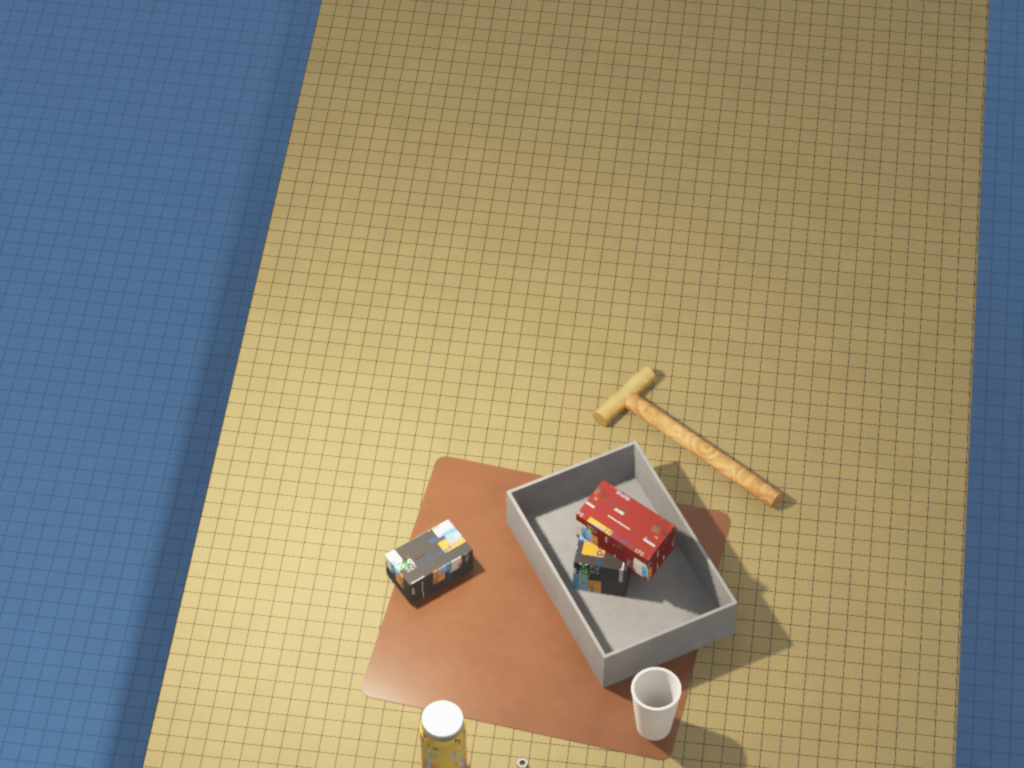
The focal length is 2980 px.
<question>Camera-to-box at x=429, y=562 range in feet? Roughly is fine.</question>
<answer>13 ft</answer>
<question>Estimate how far from the lens the hammer at x=680, y=434 is. In feet, please. Roughly is fine.</question>
<answer>14 ft</answer>
<question>What is the distance between the camera and the surface at x=699, y=334 in feet? Roughly is fine.</question>
<answer>14 ft</answer>
<question>distance from camera to the cup at x=655, y=701 in feet? Roughly is fine.</question>
<answer>13 ft</answer>
<question>What's the distance to the surface at x=583, y=462 from the camera position in feet? Roughly is fine.</question>
<answer>14 ft</answer>
<question>Depth to the surface at x=622, y=469, please. In feet, please. Roughly is fine.</question>
<answer>14 ft</answer>
